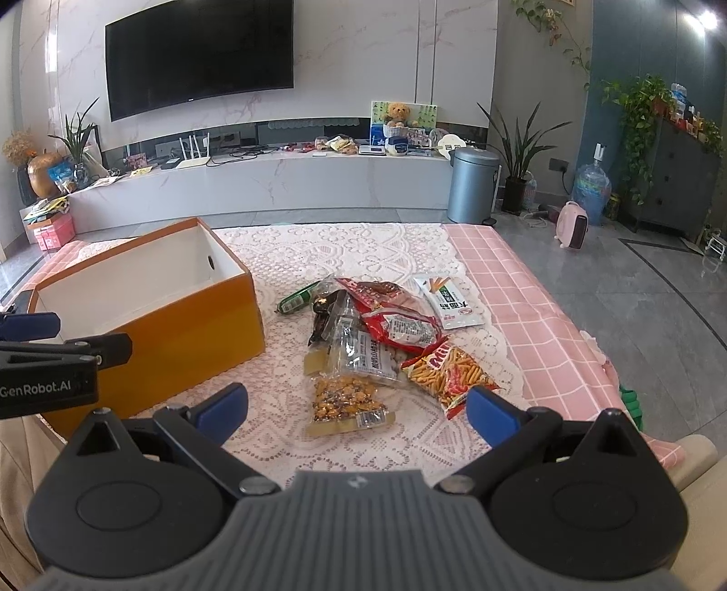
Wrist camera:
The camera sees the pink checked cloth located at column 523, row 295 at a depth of 51.2 cm.
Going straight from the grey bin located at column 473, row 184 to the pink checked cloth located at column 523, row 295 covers 123.6 cm.
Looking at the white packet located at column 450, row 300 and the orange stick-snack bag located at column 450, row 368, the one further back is the white packet.
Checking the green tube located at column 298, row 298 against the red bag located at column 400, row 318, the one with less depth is the red bag.
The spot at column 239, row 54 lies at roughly 136.4 cm from the camera.
